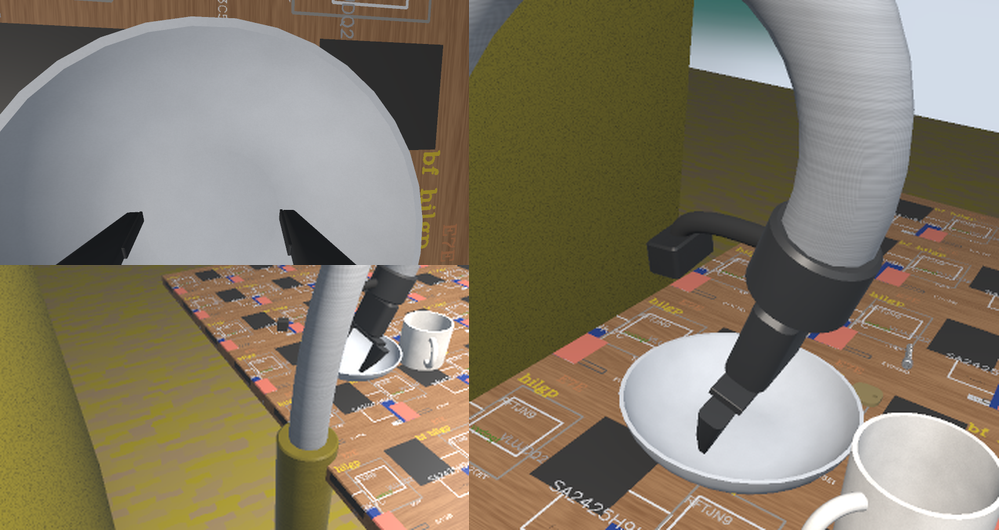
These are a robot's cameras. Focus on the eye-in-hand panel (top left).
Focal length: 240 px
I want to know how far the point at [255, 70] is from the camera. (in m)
About 0.102 metres.
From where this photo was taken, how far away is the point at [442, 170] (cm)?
That's 14.5 centimetres.
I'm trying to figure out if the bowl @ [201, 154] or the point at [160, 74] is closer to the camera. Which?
That's the point at [160, 74].
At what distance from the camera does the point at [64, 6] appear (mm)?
Its depth is about 111 millimetres.
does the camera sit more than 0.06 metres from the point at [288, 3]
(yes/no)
Yes
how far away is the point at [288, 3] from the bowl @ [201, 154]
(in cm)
About 8.9 centimetres apart.
